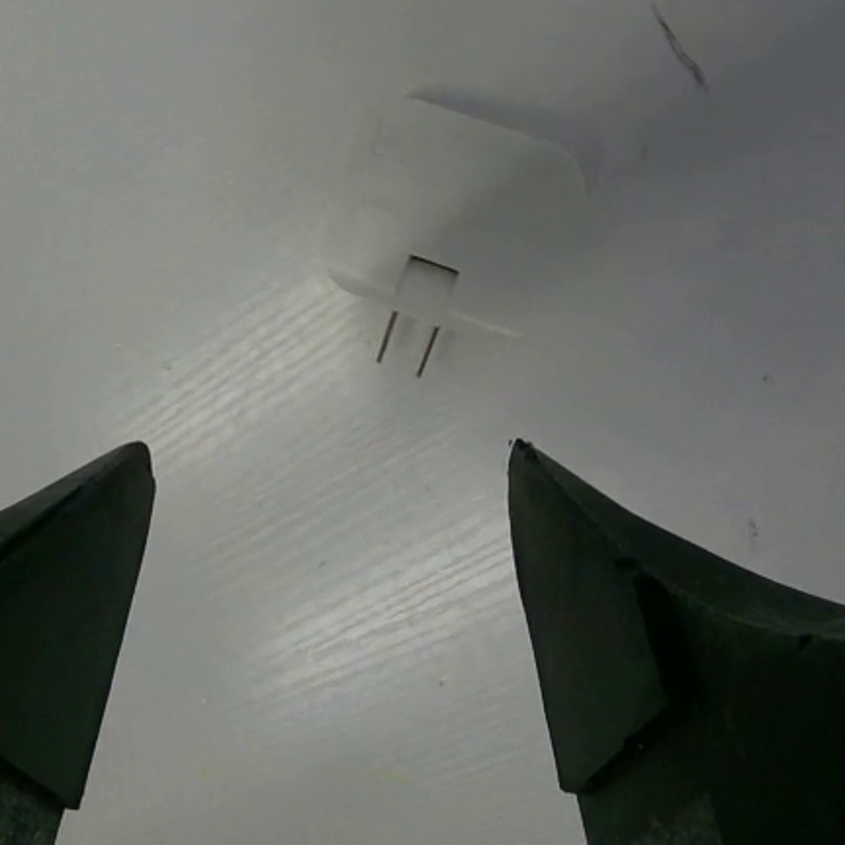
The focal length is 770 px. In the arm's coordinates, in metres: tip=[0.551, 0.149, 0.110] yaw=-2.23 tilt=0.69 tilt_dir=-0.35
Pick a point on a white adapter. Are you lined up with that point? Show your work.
White adapter: at (441, 237)
Where the gripper would land, going straight down: (413, 368)
Gap right in the picture ≈ 0.007 m
Gap up in the picture ≈ 0.040 m
Picture right, in the arm's axes = (cos(yaw), sin(yaw)) = (cos(-2.23), sin(-2.23)) = (-0.612, -0.790)
Picture up, in the arm's axes = (-sin(yaw), cos(yaw)) = (0.790, -0.612)
Move = gap right × picture right + gap up × picture up = 0.007 × (-0.612, -0.790) + 0.040 × (0.790, -0.612) = (0.027, -0.030) m
New position = tip + move = (0.551, 0.149) + (0.027, -0.030) = (0.578, 0.119) m
Length of the move = √(0.027² + (-0.030)²) = 0.040 m
Lined up (within 0.02 m)? 0.040 ≥ 0.02, so no
